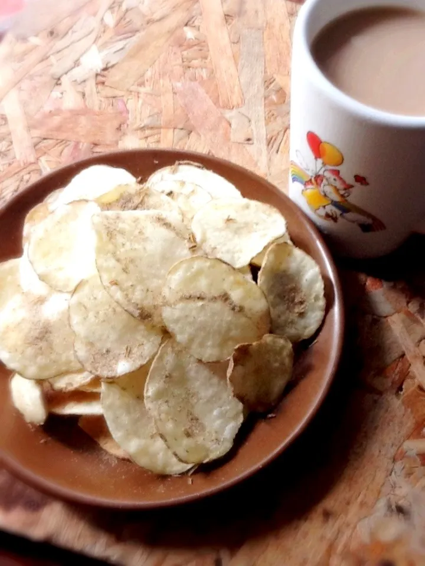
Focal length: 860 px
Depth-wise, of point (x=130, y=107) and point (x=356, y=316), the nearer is point (x=356, y=316).
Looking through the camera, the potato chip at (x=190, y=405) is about 0.429m away.
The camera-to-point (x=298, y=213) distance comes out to 0.471m.
